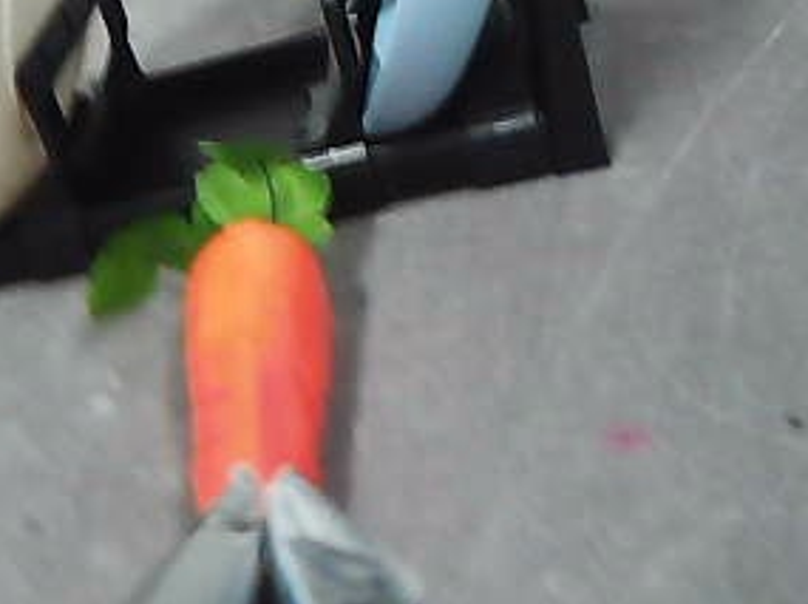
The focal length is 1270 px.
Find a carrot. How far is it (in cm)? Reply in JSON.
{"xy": [259, 304], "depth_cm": 33.5}
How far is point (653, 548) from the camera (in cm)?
27.2
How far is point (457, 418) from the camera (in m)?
0.326
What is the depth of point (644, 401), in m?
0.308
